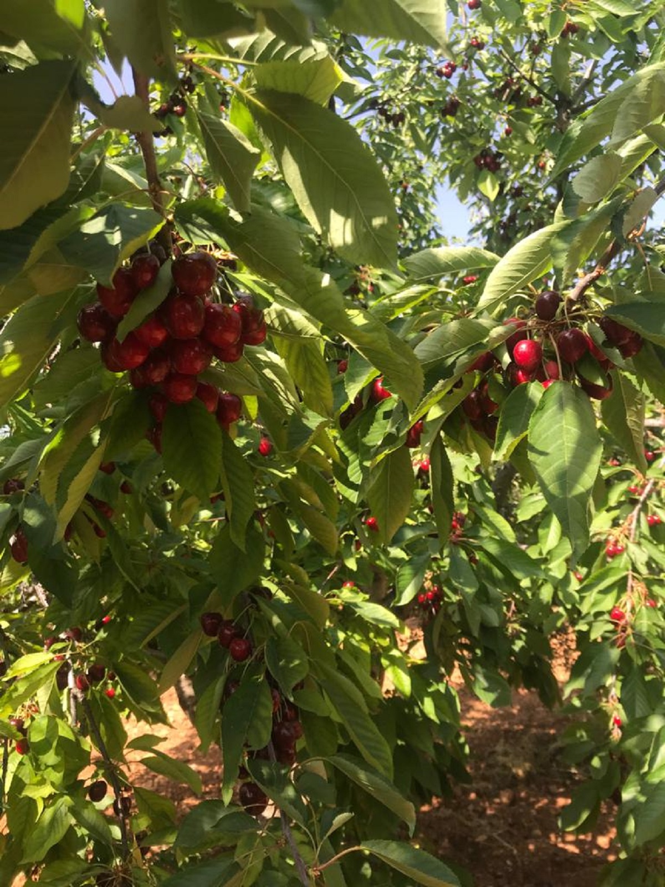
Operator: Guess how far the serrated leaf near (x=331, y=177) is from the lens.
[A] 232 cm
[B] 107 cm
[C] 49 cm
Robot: [C]
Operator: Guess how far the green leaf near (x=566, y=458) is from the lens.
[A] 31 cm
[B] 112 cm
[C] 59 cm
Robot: [C]
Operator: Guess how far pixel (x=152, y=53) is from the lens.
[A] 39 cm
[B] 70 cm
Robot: [A]
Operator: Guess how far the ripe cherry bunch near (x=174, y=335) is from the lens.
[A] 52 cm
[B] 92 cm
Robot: [A]
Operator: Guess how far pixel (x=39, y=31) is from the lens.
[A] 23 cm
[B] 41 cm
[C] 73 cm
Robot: [B]
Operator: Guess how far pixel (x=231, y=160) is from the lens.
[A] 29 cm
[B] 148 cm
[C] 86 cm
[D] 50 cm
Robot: [D]
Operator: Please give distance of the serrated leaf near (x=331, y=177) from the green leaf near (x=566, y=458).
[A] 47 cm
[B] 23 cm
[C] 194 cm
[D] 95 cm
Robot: [B]
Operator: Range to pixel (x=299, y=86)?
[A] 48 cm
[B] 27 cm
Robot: [A]
